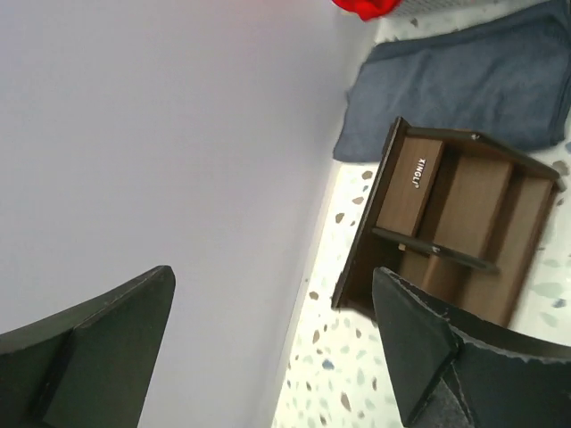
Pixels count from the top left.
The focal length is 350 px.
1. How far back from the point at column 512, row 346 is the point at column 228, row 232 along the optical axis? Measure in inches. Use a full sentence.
The additional distance from the camera to the point at column 228, row 232, beyond the point at column 512, row 346, is 16.8 inches.
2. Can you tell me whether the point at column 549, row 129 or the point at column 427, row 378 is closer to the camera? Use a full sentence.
Between the point at column 549, row 129 and the point at column 427, row 378, the one that comes first in depth is the point at column 427, row 378.
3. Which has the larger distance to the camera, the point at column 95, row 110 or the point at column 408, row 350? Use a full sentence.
Measured from the camera, the farther of the point at column 95, row 110 and the point at column 408, row 350 is the point at column 95, row 110.
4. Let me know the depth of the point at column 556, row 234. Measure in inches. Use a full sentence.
Along the camera's viewing axis, the point at column 556, row 234 is 13.6 inches out.
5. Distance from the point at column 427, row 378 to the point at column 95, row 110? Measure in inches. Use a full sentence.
In the real scene, the point at column 95, row 110 and the point at column 427, row 378 are separated by 15.6 inches, point to point.
